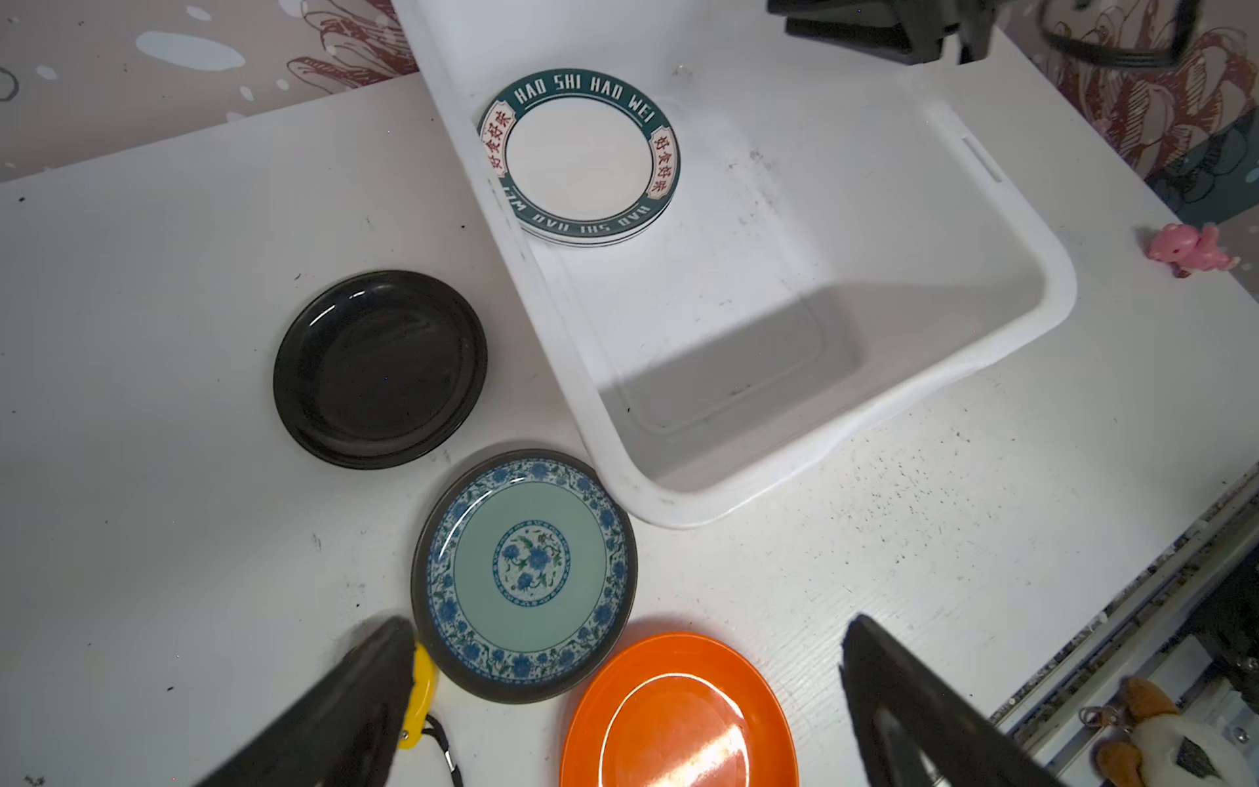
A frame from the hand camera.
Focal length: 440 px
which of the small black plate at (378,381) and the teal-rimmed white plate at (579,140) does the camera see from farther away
The farther one is the teal-rimmed white plate.

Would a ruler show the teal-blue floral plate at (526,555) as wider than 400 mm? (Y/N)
N

